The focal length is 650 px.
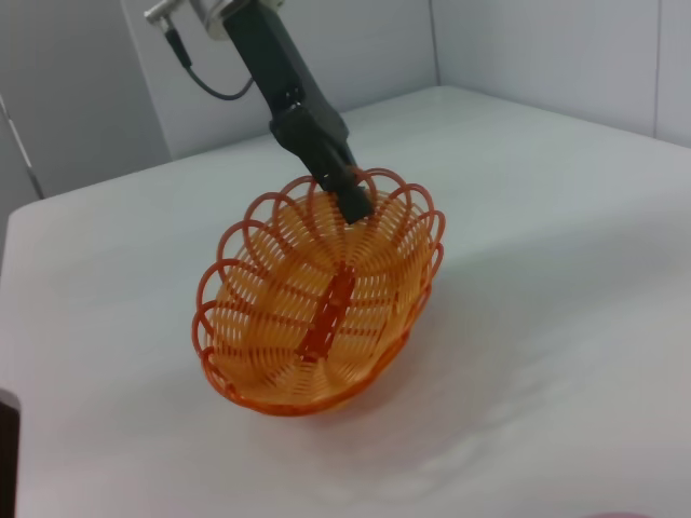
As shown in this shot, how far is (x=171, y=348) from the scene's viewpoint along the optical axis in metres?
0.445

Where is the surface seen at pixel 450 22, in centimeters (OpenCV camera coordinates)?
(13.3, -32.3, 89.1)

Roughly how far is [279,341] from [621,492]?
0.669 feet

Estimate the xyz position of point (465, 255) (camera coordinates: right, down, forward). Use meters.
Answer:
(0.084, -0.004, 0.486)

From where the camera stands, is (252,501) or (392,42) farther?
(392,42)

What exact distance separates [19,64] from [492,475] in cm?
101.8

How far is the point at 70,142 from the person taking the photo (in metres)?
1.110

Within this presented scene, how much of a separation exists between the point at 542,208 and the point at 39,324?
408 millimetres

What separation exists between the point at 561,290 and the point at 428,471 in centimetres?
16.9

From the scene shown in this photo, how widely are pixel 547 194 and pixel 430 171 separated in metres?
0.140

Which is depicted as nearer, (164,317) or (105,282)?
(164,317)

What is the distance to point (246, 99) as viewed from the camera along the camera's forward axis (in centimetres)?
87.6

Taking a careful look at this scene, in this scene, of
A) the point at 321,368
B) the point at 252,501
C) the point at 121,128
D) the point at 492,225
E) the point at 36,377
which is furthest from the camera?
the point at 121,128

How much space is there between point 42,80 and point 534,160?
0.811 meters

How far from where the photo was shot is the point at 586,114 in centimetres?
70.9

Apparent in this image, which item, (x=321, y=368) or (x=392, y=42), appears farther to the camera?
(x=392, y=42)

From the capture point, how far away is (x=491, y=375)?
359mm

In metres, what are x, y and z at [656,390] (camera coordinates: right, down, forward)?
(0.150, 0.064, 0.325)

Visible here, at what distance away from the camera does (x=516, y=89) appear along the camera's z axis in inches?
31.89

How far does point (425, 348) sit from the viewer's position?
15.41 inches

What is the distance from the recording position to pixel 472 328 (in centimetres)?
40.1

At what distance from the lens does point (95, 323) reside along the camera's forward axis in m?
0.498

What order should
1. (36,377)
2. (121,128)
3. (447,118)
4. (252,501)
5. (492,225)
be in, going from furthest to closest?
(121,128) → (447,118) → (492,225) → (36,377) → (252,501)
